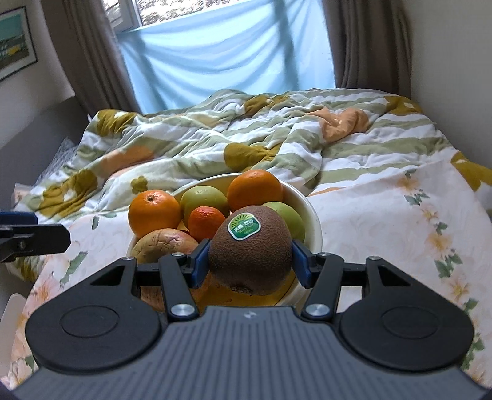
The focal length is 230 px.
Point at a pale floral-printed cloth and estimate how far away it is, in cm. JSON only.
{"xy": [421, 218], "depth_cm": 20.2}
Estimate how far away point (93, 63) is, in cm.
104.2
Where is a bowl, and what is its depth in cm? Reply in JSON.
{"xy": [291, 293], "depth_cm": 14.2}
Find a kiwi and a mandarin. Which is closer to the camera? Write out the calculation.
Kiwi: at (255, 264), depth ≈ 10.8 cm
Mandarin: at (255, 188), depth ≈ 22.0 cm
Compare the depths: 10.8 < 22.0
Closer to the camera: kiwi
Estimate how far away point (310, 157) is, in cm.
58.4
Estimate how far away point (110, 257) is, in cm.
25.9
